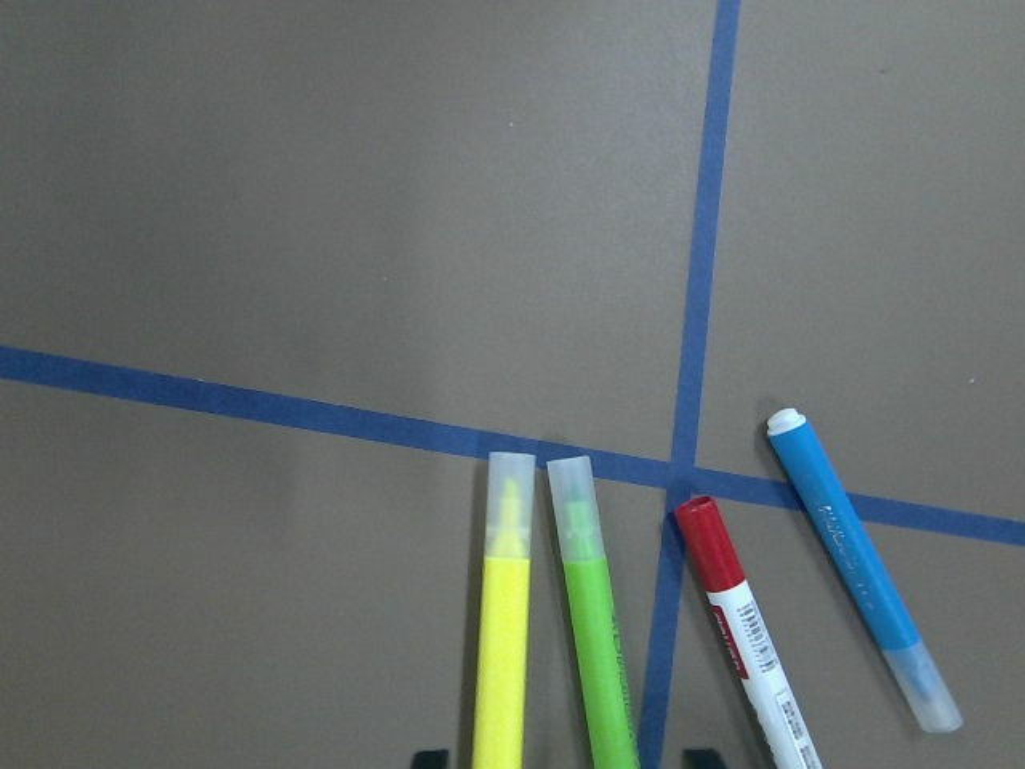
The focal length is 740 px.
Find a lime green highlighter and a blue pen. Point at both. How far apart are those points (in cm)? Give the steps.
Lime green highlighter: at (585, 567), depth ≈ 25.2 cm
Blue pen: at (791, 436), depth ≈ 27.6 cm
Offset across the image ≈ 9.0 cm
Depth offset = 27.6 - 25.2 = 2.4 cm
Total distance = √(offset across the image² + depth offset²) = √(9.0² + 2.4²) = 9.3 cm
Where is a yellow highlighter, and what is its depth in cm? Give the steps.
Pixel: (510, 471)
Edges: (480, 610), (527, 612)
Apparent size = √((527 - 480)² + (612 - 610)²) = 47 px
Real size ≈ 1.5 cm
Depth = focal length · real size / apparent size = 740 · 1.5 / 47 = 23.6 cm
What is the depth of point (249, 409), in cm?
24.6
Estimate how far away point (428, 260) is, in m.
0.265
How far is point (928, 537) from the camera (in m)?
0.297
